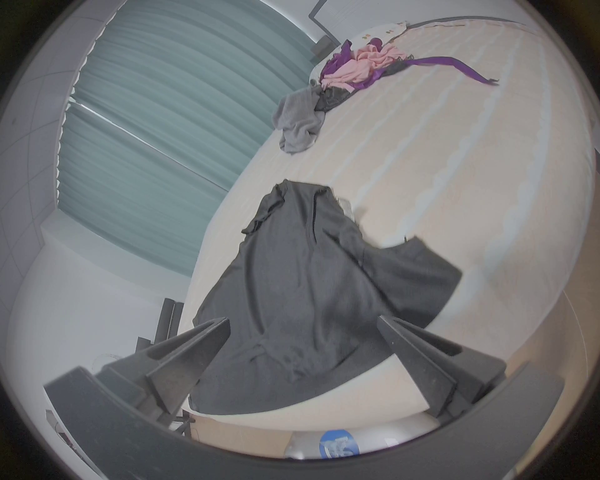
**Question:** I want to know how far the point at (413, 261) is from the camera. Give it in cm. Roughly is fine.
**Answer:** Looks like 11 cm.

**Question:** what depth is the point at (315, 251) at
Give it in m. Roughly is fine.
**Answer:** 0.20 m from the camera.

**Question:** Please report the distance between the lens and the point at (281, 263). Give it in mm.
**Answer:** That's 251 mm.

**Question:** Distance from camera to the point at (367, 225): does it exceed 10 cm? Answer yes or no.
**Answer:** Yes

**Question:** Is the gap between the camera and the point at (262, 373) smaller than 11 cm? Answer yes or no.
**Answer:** No

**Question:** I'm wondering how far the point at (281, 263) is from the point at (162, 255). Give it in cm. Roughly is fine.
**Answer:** Roughly 260 cm in a straight line.

